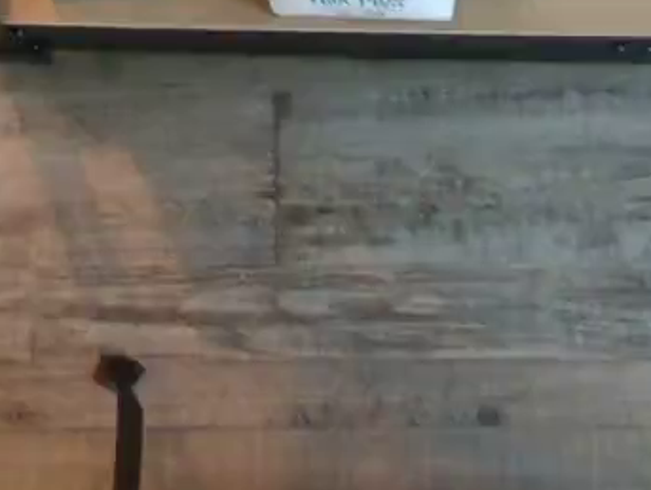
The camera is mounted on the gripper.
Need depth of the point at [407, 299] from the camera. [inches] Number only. 33.3
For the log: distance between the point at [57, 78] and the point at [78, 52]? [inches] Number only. 1.0
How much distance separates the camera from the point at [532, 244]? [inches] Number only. 33.2
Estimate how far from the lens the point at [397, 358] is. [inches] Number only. 33.1
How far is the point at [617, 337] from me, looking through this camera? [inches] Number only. 32.8
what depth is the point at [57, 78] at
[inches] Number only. 34.7
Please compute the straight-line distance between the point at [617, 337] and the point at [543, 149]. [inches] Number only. 5.9
